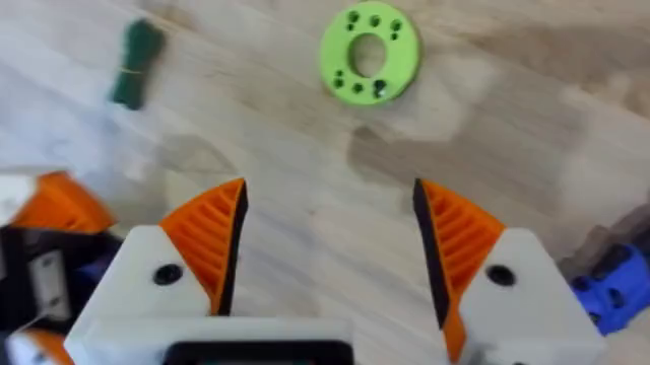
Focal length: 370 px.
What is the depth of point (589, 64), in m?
0.296
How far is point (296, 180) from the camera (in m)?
0.398
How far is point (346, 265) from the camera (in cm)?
40.6
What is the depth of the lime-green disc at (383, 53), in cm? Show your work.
True size ≈ 8.7 cm
Opposite edges: (320, 53), (418, 53)
Apparent size = 418 - 320 = 98 px
Distance = focal length · true size / apparent size = 370 · 8.7 / 98 = 32.8 cm
